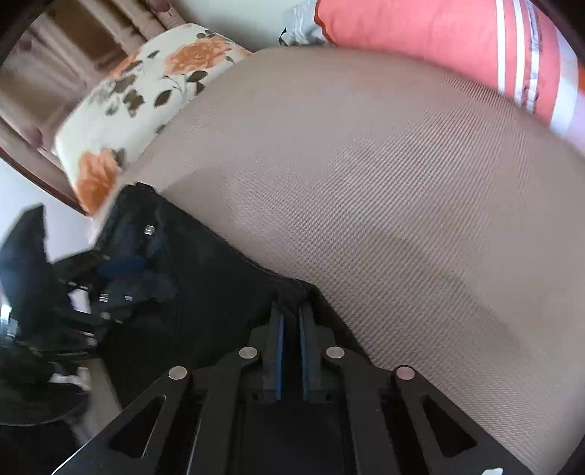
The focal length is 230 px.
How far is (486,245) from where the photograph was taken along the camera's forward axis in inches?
3.59

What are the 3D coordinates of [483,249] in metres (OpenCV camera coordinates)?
(0.102, 0.005, 0.092)

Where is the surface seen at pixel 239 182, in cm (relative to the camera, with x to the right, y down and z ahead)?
(-4.3, -4.5, 18.0)

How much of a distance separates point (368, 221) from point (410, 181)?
0.039 metres

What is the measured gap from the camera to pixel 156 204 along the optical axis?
195 millimetres

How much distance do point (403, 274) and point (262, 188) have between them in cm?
11.3

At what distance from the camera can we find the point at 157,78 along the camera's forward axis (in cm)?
37.6

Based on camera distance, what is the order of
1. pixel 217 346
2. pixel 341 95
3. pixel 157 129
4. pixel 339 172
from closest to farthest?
pixel 217 346 < pixel 339 172 < pixel 341 95 < pixel 157 129

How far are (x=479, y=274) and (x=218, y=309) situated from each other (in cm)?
14.6

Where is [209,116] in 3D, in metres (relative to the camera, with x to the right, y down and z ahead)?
(-0.112, -0.167, 0.269)

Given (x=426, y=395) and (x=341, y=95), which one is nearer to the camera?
(x=426, y=395)

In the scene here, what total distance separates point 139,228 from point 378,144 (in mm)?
220

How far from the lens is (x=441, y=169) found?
4.65 inches

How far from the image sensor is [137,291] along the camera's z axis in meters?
0.156

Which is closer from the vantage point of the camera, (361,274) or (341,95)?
(361,274)

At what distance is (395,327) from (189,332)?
0.389 feet

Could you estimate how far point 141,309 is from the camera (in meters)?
0.143

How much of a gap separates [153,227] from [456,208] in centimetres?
22.9

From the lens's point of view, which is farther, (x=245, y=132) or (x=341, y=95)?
(x=245, y=132)

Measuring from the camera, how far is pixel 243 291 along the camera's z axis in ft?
0.404

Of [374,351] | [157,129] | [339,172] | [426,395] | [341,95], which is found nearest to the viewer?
[426,395]

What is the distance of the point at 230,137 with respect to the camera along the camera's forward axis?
21.7cm

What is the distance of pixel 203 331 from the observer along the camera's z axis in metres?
0.122
